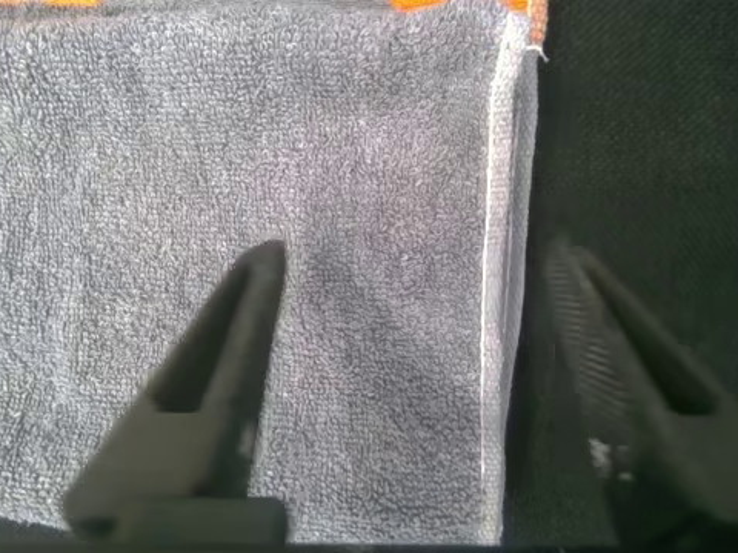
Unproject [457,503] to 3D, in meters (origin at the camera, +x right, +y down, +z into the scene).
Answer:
(0.026, 0.067, 0.145)

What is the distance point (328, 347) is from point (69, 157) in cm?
10.0

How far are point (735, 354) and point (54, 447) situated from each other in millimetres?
215

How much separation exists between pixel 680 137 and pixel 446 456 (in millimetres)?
116

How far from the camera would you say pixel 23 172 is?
15.8cm

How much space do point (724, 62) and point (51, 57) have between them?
198mm

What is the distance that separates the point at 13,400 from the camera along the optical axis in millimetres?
163

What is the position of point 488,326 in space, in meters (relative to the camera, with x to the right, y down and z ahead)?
(0.035, 0.015, 0.144)

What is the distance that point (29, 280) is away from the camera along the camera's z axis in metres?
0.160

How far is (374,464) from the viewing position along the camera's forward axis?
14.7cm

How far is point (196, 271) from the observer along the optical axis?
6.01 inches

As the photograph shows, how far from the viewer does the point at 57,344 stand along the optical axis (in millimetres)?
160

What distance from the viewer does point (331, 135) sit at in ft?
0.479

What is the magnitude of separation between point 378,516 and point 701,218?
0.130m

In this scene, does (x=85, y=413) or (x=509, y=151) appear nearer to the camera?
(x=509, y=151)

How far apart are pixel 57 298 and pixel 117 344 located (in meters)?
0.025

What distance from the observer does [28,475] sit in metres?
0.163

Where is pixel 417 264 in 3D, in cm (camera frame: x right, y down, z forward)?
(1.4, -0.3, 14.5)

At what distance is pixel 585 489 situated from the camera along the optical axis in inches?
6.02
